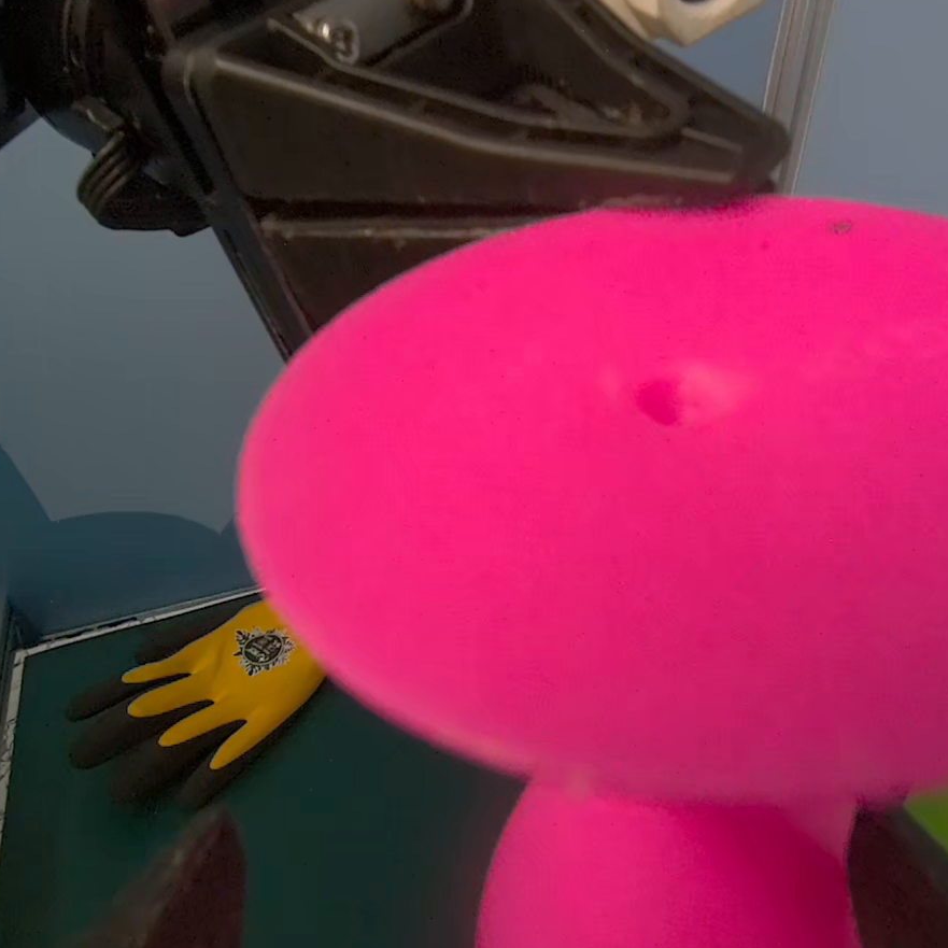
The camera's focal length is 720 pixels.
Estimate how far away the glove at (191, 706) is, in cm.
49.8
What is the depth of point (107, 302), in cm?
55.7
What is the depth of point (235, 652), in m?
0.542
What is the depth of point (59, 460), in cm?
59.2
